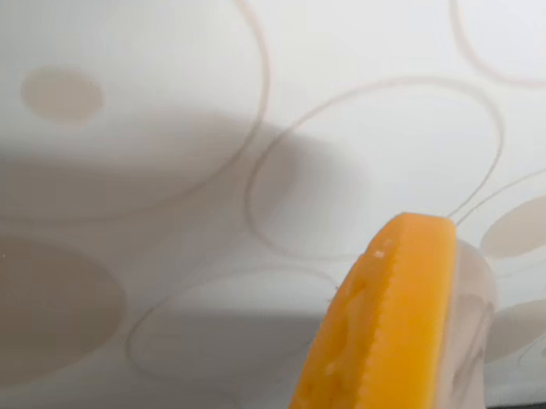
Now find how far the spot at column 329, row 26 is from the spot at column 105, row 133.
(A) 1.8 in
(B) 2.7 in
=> (B)
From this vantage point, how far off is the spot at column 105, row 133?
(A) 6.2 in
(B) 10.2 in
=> (A)
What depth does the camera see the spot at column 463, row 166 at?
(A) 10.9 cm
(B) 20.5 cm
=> (B)
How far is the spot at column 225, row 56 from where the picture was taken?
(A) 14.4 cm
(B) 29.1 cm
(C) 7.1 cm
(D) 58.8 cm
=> (A)
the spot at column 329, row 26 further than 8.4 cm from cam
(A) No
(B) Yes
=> (B)
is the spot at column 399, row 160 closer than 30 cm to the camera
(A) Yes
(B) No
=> (A)
